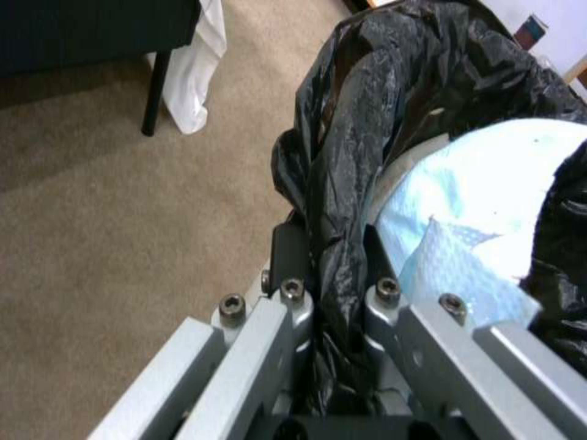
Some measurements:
1. Report the depth value at the surface at column 77, row 85. Tell me briefly.
About 612 mm from the camera.
2. Depth-wise, the surface at column 286, row 55 or the surface at column 37, row 129: which comes first? Tell me briefly.
Looks like the surface at column 37, row 129.
3. How far off is the surface at column 49, row 198 from whoever took this picture? Tell me briefly.
Somewhere near 496 mm.
